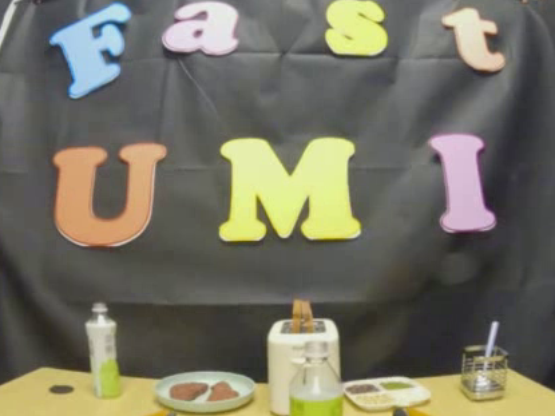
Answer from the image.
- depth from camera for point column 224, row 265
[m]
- ~1.018 m
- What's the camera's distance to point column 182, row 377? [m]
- ~0.828 m
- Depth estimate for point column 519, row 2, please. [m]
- ~1.251 m
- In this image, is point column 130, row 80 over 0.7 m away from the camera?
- yes
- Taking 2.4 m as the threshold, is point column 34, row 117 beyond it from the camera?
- no
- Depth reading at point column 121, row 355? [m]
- ~0.951 m
